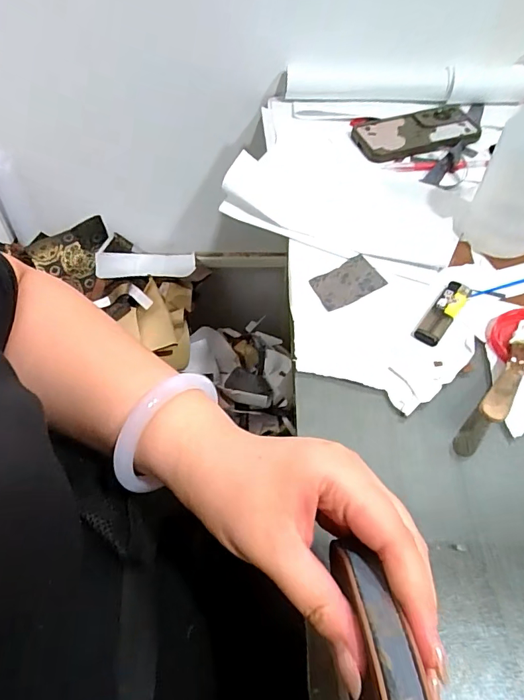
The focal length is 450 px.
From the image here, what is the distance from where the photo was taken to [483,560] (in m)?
0.314

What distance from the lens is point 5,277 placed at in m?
0.319

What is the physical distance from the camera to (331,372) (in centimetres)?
39.2

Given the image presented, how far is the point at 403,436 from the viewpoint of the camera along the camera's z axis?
368mm

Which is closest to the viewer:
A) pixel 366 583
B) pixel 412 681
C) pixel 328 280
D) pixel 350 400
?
pixel 412 681

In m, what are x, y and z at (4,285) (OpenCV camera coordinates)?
(-0.177, -0.044, 0.311)

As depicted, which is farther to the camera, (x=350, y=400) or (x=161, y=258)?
(x=161, y=258)

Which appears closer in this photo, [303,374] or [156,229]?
[303,374]

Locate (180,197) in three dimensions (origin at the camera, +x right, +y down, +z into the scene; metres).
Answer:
(-0.162, -0.302, 0.899)

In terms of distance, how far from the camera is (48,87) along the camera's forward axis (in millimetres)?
656

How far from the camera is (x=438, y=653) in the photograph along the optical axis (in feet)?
0.582

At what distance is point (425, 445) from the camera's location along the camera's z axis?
0.363 meters

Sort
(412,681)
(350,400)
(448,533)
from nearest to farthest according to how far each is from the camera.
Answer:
1. (412,681)
2. (448,533)
3. (350,400)

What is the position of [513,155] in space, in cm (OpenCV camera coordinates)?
(23.2, -18.0, 41.9)

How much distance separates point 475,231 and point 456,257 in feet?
0.156

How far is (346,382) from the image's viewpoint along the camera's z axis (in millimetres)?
388

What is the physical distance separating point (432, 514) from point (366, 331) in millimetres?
162

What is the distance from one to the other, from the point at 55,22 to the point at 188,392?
51.6 cm

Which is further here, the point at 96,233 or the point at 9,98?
the point at 96,233

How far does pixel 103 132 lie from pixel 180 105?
0.502ft

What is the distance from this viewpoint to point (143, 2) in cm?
46.0

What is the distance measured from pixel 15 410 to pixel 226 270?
2.537 ft

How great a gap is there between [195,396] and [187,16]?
437 mm
